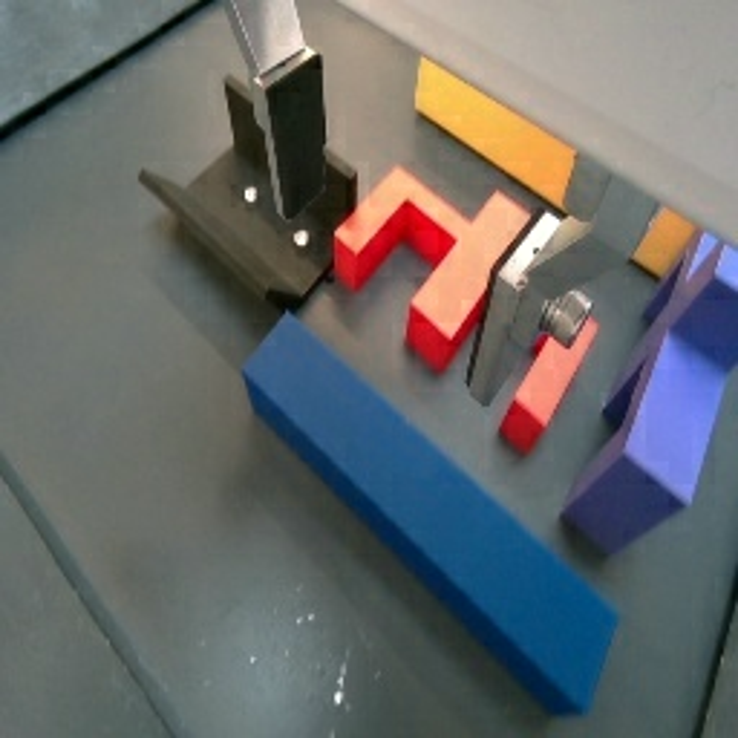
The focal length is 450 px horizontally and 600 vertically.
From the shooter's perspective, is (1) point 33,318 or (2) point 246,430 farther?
(1) point 33,318

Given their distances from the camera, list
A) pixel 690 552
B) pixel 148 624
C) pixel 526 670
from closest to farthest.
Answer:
pixel 526 670 < pixel 148 624 < pixel 690 552

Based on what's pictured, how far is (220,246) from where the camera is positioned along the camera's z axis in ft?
0.897

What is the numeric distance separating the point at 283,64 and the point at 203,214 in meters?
0.170

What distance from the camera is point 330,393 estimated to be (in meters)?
0.237

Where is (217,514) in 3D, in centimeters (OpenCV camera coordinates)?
(-7.9, 6.0, 24.6)

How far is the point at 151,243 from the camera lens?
1.052 feet

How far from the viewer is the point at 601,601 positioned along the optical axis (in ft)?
0.657

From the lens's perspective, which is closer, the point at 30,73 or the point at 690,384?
the point at 690,384

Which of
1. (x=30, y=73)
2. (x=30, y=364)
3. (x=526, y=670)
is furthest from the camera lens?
(x=30, y=73)

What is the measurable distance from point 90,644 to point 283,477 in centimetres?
10.8

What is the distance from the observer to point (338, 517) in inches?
9.78

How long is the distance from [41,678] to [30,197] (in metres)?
0.265

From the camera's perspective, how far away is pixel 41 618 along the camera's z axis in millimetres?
207

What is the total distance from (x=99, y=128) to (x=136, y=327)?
164mm

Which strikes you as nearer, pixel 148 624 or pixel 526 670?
pixel 526 670

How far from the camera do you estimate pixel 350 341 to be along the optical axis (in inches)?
11.57

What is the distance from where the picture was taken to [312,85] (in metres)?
0.162

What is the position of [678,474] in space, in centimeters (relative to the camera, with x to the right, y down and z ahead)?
(13.8, 3.4, 19.3)

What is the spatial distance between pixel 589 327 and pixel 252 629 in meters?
0.230

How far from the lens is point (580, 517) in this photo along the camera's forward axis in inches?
9.53

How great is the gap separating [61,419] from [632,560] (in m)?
0.332

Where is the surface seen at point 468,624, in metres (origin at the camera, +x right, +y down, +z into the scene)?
(0.053, 0.095, 0.222)
